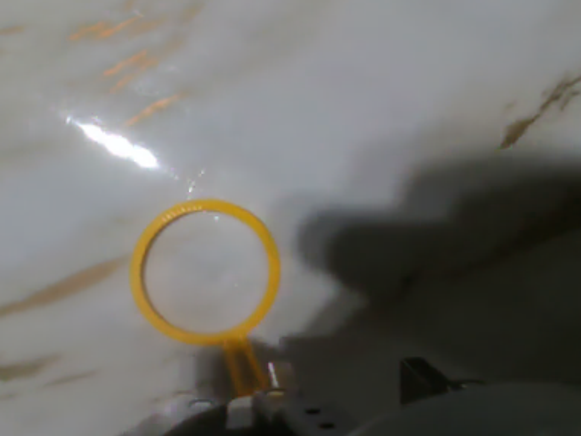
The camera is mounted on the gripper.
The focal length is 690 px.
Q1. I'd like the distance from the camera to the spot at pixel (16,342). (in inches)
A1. 10.6 in.

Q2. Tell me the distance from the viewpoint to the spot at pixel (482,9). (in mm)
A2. 282 mm.

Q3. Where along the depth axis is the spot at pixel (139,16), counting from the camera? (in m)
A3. 0.267 m.

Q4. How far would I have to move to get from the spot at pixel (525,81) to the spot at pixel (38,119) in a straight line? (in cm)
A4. 19.3 cm.

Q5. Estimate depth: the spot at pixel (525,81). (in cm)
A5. 28.5 cm.

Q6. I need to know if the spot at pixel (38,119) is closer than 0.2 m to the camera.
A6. No.

